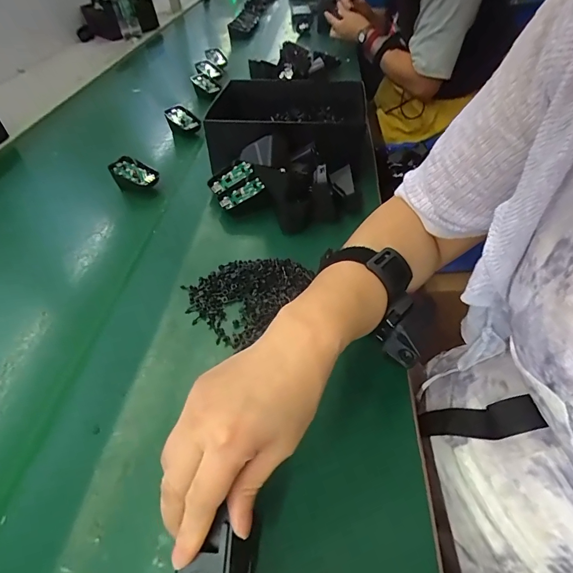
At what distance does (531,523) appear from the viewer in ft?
0.842

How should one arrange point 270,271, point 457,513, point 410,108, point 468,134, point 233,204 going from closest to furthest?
point 468,134, point 457,513, point 270,271, point 233,204, point 410,108

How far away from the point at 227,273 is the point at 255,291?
4.2cm

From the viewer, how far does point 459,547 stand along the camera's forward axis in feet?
0.999

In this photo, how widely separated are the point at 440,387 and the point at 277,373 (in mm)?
224

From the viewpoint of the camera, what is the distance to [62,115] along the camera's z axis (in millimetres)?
847

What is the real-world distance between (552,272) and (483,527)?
20.1 cm

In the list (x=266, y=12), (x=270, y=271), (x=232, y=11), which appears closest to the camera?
(x=270, y=271)

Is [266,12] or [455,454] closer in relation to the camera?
[455,454]

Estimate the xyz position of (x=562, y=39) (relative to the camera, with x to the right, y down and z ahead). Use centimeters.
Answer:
(14.5, -13.0, 20.2)

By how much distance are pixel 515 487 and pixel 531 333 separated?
0.412 feet

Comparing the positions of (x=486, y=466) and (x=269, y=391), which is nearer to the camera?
(x=269, y=391)

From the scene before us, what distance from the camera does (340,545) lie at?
26.1cm

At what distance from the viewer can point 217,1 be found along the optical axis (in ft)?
4.823

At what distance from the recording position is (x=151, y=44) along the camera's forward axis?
105.2 cm

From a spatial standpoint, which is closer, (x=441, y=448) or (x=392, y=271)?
(x=392, y=271)

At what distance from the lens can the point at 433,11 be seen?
2.525ft

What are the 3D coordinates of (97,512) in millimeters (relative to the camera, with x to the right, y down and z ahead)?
(-135, 161, 275)

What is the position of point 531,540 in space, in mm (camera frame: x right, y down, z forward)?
(163, 168, 255)

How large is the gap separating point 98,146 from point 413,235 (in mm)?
950

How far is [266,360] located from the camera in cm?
23.4

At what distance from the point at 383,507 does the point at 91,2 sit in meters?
1.427

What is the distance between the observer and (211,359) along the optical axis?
14.46 inches
